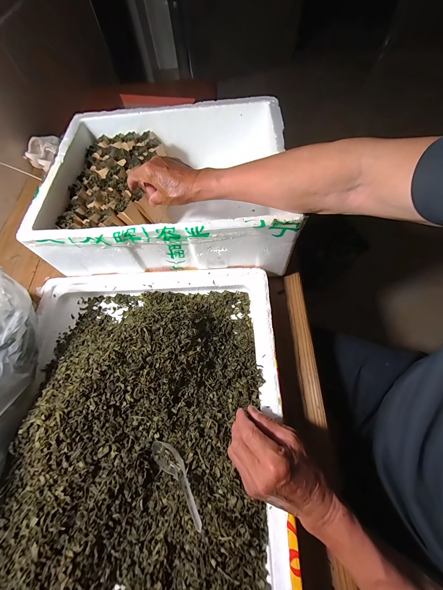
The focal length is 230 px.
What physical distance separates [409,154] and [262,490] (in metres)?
0.380

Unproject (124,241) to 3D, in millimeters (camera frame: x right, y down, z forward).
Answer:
(-157, -86, 370)

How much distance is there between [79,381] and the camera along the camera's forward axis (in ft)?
1.096

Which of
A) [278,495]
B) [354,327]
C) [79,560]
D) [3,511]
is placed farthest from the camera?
[354,327]

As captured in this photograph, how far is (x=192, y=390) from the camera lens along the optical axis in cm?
36.4

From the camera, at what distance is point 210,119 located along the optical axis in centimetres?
51.6

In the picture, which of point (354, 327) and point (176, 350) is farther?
point (354, 327)

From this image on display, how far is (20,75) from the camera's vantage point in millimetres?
1289

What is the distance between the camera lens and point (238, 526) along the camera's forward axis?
11.26 inches

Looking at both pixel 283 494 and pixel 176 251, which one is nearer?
pixel 283 494

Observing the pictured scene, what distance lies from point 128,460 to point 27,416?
0.573ft

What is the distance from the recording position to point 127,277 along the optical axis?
1.499 feet

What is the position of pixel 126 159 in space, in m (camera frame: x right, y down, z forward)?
(-0.206, -0.295, 0.496)

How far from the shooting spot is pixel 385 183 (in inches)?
9.45

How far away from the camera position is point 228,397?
14.11 inches

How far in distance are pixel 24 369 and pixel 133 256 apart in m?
0.251

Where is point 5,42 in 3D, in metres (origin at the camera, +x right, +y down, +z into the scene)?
(-1.125, -1.320, 1.190)

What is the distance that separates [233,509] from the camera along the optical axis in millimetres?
293

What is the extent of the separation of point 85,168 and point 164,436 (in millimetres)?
559

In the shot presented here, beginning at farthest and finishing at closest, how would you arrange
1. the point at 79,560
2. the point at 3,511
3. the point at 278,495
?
the point at 3,511 → the point at 79,560 → the point at 278,495

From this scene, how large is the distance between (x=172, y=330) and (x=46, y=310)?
275 millimetres

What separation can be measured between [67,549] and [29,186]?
2.591 ft
